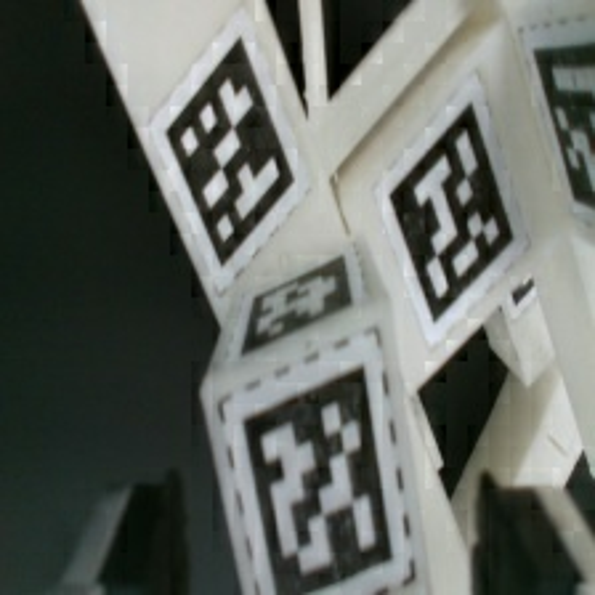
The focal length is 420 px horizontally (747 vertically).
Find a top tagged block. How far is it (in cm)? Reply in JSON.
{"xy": [227, 147], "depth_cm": 9.5}
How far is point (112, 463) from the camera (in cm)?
21.2
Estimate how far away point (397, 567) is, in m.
0.075
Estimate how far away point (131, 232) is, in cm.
19.2
